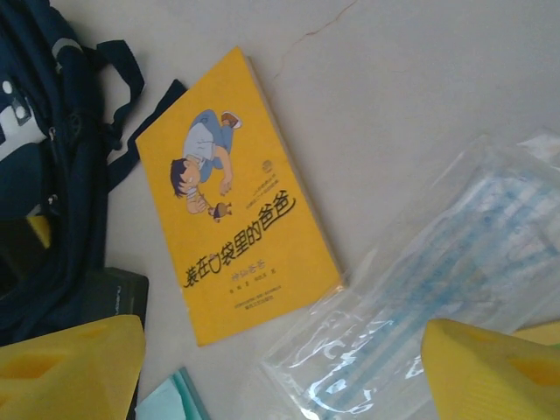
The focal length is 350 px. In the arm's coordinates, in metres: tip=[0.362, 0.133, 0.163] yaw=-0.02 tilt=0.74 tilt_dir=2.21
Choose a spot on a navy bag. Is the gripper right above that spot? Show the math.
Navy bag: pixel (57, 142)
Going straight down, the gripper lands at: (393, 281)
Gap right in the picture ≈ -0.344 m
Gap up in the picture ≈ 0.133 m
Picture right, in the arm's axes = (cos(yaw), sin(yaw)) = (cos(-0.02), sin(-0.02)) = (1.000, -0.020)
Picture up, in the arm's axes = (-sin(yaw), cos(yaw)) = (0.020, 1.000)
Move = gap right * picture right + gap up * picture up = -0.344 * (1.000, -0.020) + 0.133 * (0.020, 1.000) = (-0.341, 0.140) m
Goal = tip + move = (0.362, 0.133) + (-0.341, 0.140) = (0.021, 0.273) m
Distance to move = sqrt((-0.341)^2 + 0.140^2) = 0.369 m
Lined up (within 0.02 m)? 0.369 >= 0.02, so no
